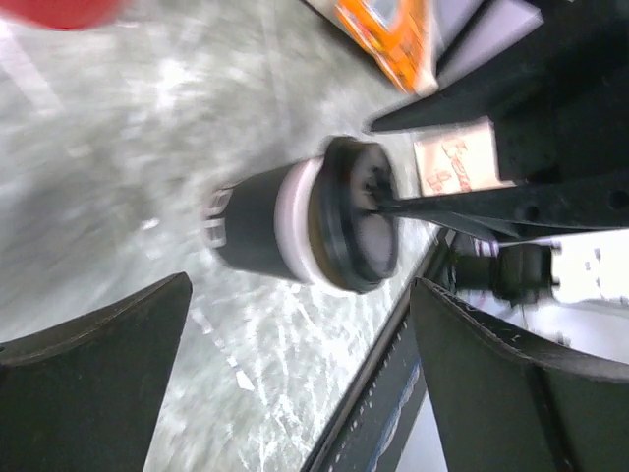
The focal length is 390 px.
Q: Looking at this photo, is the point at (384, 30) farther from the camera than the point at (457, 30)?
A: nope
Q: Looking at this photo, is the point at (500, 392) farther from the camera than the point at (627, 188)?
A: nope
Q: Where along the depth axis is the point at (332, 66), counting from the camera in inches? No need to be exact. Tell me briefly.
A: From the lens, the point at (332, 66) is about 15 in away.
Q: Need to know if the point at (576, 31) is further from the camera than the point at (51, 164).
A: nope
